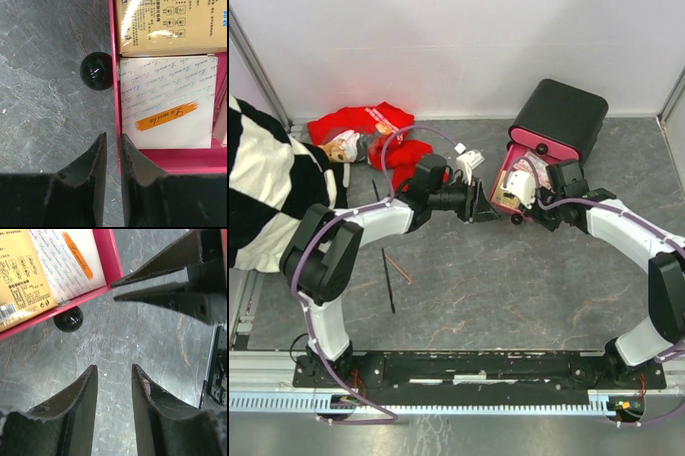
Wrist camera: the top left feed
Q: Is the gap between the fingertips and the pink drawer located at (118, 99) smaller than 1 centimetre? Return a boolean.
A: false
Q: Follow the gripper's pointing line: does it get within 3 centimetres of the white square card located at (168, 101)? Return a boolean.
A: false
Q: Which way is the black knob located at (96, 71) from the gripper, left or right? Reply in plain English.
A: Should be left.
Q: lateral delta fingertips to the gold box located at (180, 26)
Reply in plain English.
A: 4.7 centimetres to the right or so.
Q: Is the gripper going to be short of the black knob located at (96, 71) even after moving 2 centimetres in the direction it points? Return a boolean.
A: true
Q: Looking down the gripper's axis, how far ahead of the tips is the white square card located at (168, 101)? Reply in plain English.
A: 3.3 centimetres forward.
